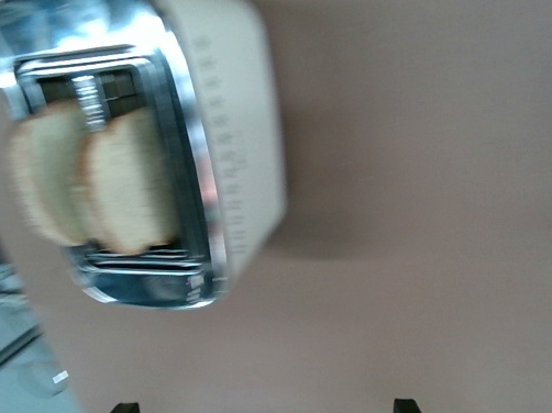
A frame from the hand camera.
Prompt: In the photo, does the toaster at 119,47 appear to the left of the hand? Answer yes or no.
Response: Yes.

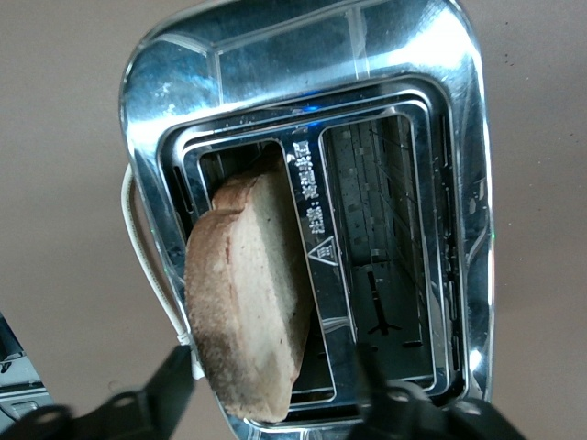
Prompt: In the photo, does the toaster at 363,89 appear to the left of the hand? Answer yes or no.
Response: No.

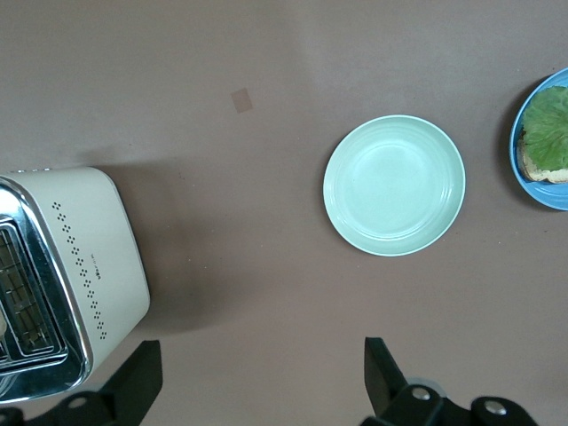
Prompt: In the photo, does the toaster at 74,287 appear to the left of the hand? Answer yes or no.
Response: Yes.

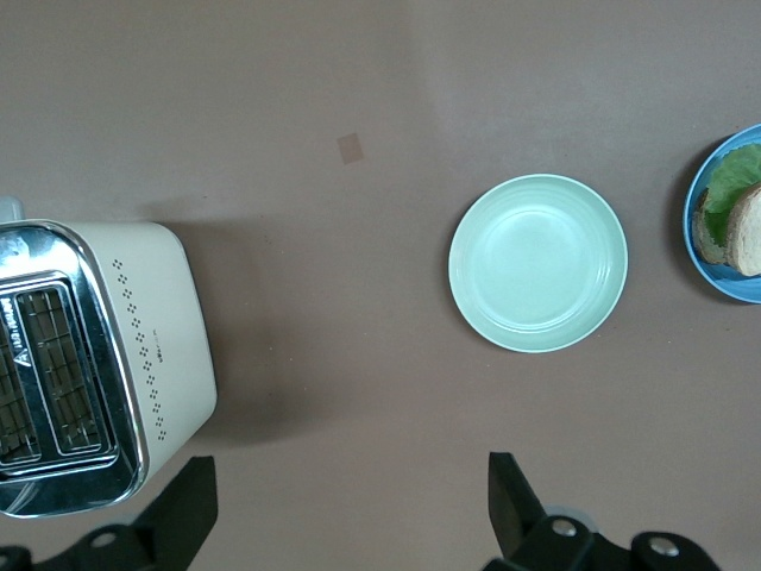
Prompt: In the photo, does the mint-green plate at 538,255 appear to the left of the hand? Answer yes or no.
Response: No.

